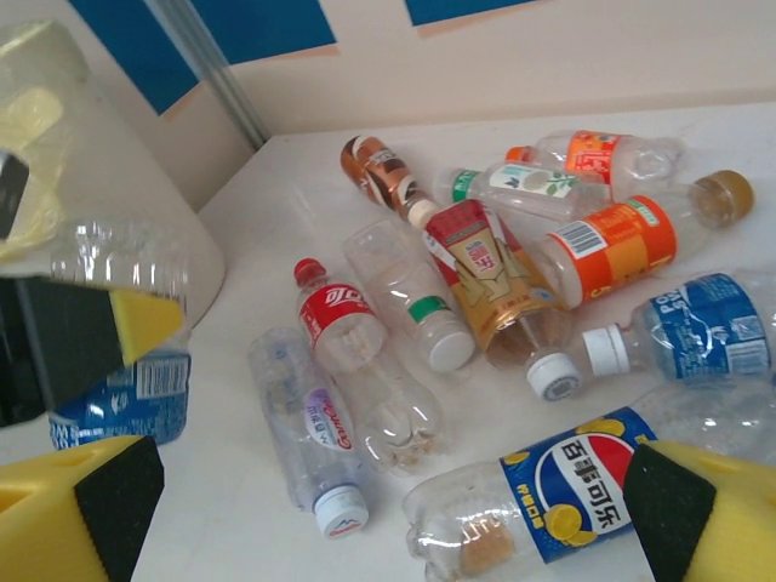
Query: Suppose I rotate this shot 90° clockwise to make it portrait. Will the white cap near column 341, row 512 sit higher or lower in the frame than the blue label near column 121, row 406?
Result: Lower
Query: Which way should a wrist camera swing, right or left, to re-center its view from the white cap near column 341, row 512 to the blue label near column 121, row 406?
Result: Left
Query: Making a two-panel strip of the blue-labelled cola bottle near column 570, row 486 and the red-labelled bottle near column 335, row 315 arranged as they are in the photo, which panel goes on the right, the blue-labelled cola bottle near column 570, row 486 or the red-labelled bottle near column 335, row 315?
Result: The blue-labelled cola bottle
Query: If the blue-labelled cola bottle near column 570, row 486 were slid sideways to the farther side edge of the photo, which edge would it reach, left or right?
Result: Left
